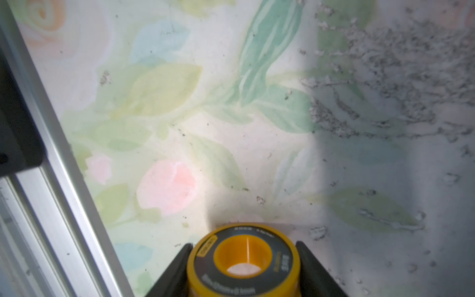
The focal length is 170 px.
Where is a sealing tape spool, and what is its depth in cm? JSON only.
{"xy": [241, 242], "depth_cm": 9.3}
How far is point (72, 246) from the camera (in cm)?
12.5
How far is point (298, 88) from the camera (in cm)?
9.2
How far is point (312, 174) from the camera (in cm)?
10.0
